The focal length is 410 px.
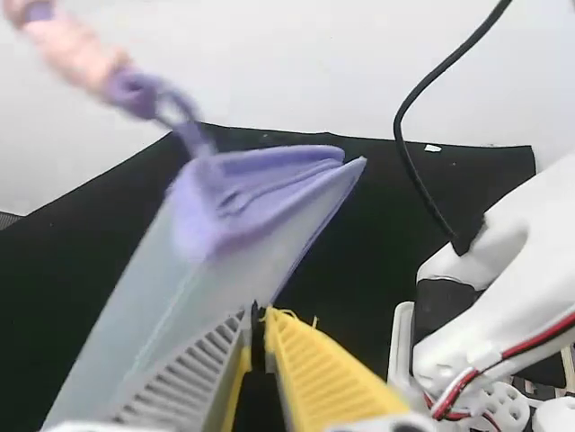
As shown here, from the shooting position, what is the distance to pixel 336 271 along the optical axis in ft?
1.25

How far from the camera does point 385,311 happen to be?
1.104 ft

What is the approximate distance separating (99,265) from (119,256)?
0.02 m

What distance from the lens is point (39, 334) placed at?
36.1 cm

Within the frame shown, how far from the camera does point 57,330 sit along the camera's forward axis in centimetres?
36.2

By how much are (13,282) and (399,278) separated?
38.1cm

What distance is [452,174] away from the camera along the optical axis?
49.3cm

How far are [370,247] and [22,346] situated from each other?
1.070 feet

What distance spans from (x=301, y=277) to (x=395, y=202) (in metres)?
0.15

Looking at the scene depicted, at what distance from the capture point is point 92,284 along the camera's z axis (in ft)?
1.33

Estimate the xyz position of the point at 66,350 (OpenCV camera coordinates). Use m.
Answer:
(-0.178, 0.116, 0.344)

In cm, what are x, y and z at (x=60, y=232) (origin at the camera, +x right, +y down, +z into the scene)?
(-25.5, 2.4, 48.2)

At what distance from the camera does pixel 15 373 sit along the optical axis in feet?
1.08

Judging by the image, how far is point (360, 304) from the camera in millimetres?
347

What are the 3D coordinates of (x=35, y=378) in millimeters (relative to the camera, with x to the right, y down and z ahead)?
(-193, 132, 325)

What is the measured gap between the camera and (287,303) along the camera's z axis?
35.7cm

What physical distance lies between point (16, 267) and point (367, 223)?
1.235 feet

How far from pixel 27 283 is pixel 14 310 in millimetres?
37
